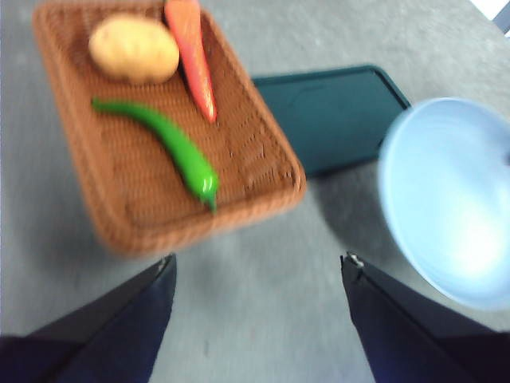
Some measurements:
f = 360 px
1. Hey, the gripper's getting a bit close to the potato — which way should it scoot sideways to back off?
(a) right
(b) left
a
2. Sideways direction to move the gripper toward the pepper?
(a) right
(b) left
b
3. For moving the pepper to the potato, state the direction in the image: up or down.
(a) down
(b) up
b
